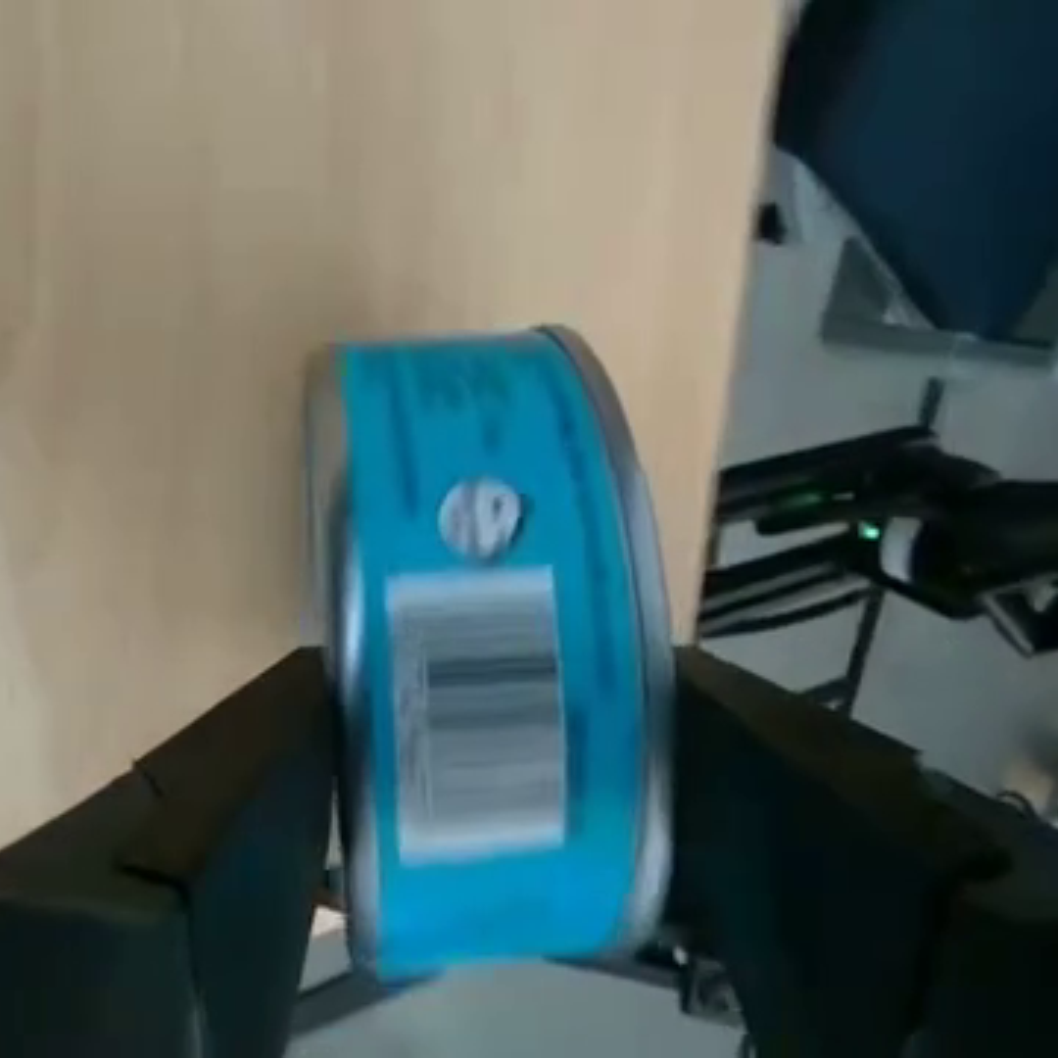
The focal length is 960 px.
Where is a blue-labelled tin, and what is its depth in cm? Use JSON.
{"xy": [480, 515], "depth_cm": 9.5}
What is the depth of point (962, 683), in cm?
257.8
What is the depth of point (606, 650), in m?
0.09
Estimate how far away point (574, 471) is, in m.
0.10
